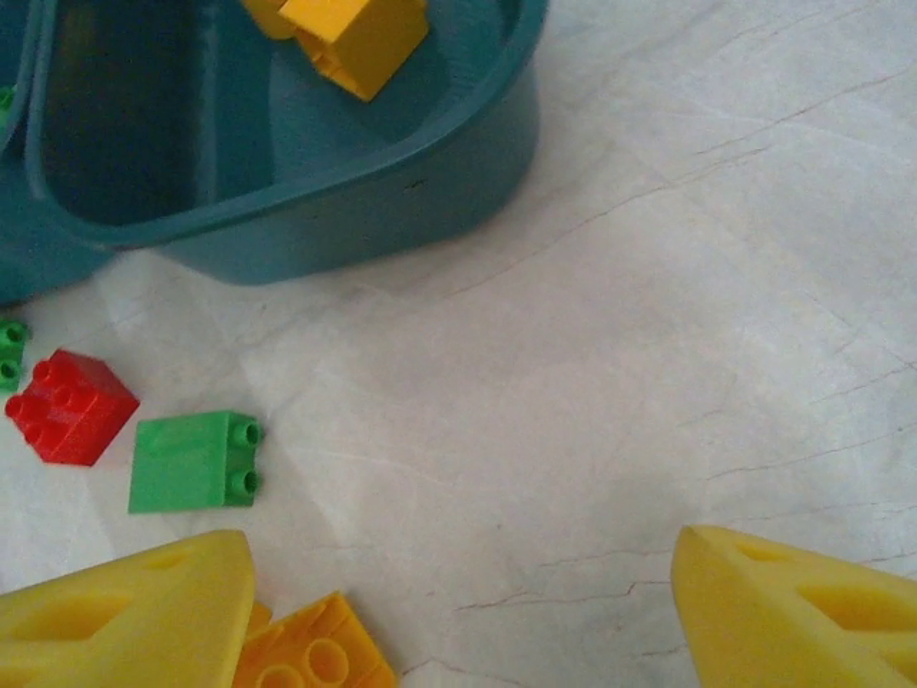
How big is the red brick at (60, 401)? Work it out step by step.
Physical size: about 3.6 cm
Edges: (32, 379), (111, 441)
Size in pixels = sqrt((111 - 32)^2 + (441 - 379)^2) = 100 px
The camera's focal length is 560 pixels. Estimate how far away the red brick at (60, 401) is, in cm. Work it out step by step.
Depth = focal length * physical size / size in pixels = 560 * 3.6 / 100 = 20.2 cm
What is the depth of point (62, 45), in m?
0.19
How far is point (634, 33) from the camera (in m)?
0.20
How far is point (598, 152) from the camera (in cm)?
19.1
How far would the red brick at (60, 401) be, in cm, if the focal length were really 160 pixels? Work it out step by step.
Depth = focal length * physical size / size in pixels = 160 * 3.6 / 100 = 5.8 cm
